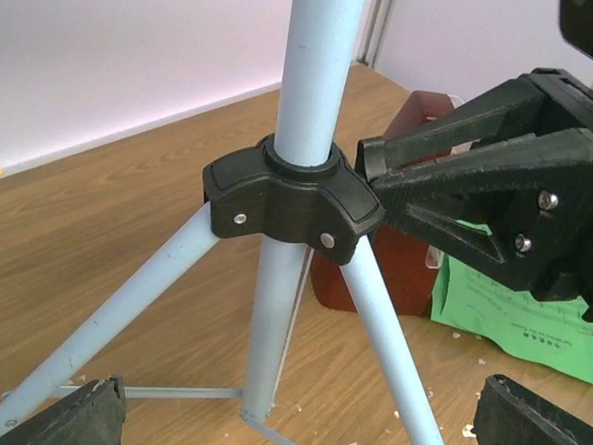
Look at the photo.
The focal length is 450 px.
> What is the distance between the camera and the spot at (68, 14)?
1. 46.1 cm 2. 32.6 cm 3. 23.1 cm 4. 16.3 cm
1.
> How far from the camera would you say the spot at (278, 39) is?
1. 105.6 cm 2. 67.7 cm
2.
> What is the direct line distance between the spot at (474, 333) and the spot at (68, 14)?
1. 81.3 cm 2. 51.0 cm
2.
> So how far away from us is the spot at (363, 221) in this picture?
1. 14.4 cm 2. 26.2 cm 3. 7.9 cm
1.
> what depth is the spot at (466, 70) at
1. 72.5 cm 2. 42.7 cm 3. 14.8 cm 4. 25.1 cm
1.
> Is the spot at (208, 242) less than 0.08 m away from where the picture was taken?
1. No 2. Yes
1.
